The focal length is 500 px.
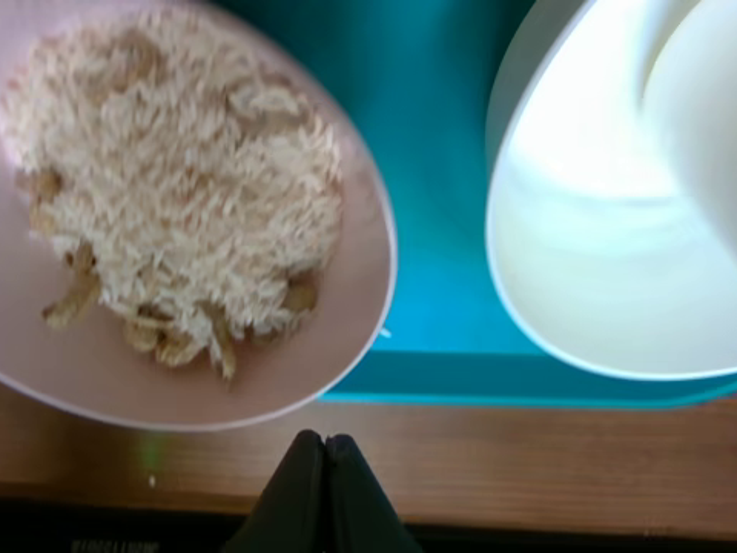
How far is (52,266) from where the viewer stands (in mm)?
145

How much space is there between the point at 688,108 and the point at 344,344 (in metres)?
0.097

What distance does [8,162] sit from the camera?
130 mm

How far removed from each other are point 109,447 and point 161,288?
148 mm

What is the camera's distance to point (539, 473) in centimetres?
26.5

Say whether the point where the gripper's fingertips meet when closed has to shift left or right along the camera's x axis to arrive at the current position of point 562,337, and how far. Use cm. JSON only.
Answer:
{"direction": "right", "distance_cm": 5.9}

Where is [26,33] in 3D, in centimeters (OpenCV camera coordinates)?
(-7.8, -5.6, 10.7)

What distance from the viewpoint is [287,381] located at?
14.4 centimetres

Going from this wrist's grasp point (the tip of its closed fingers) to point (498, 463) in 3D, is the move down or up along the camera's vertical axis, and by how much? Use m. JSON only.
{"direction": "down", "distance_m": 0.060}

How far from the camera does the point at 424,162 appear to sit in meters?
0.148

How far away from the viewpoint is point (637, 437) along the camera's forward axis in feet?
0.816

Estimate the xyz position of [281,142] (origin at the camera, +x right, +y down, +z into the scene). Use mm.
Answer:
(-23, -35, 129)

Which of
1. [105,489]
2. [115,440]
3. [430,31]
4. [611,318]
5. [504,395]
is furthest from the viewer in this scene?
[105,489]

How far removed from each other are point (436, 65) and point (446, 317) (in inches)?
3.60

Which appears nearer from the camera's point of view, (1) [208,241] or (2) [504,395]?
(1) [208,241]

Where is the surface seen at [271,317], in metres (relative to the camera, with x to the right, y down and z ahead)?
(-0.030, 0.012, 0.149)

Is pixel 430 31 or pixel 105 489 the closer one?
pixel 430 31

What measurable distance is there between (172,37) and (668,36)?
119 mm

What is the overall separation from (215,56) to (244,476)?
212 millimetres

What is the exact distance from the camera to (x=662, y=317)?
0.149 m

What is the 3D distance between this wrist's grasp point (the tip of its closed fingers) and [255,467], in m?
0.176

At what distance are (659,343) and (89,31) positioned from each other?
16.9 cm

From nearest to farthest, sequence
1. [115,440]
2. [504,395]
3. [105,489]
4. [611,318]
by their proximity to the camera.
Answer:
[611,318] < [504,395] < [115,440] < [105,489]

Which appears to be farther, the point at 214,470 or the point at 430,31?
the point at 214,470

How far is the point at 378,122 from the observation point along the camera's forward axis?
140 millimetres

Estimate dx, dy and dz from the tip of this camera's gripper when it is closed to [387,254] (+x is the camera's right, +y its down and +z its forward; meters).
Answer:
(0.013, -0.039, 0.015)

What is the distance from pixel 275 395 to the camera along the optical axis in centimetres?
14.4
